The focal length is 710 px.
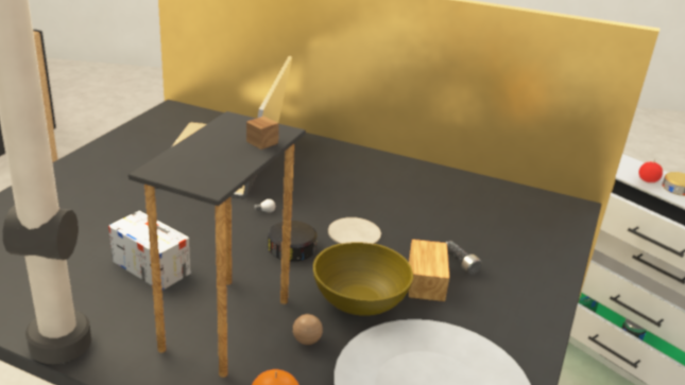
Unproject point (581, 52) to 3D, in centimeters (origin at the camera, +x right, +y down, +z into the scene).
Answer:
(44.2, -26.0, 135.3)

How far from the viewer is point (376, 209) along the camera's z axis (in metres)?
1.379

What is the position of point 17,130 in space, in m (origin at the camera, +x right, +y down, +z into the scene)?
(-0.374, -0.071, 0.796)

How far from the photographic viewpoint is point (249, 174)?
85.7 centimetres

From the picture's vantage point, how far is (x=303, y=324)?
1.005 m

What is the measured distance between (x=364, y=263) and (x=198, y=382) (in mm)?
351

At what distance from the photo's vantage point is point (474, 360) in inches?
39.94

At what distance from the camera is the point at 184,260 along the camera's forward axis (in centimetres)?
112.8

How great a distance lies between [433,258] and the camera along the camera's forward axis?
45.77 inches

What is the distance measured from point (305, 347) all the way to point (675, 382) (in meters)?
1.372

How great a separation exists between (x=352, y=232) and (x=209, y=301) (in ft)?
1.029

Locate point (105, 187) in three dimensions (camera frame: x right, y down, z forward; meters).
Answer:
(-0.469, -0.010, 1.380)

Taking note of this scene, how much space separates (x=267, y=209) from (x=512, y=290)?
18.17 inches

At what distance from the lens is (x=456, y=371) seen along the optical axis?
997 mm

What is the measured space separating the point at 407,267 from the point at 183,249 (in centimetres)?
35.6

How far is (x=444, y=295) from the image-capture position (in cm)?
113.5

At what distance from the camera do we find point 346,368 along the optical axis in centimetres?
97.0
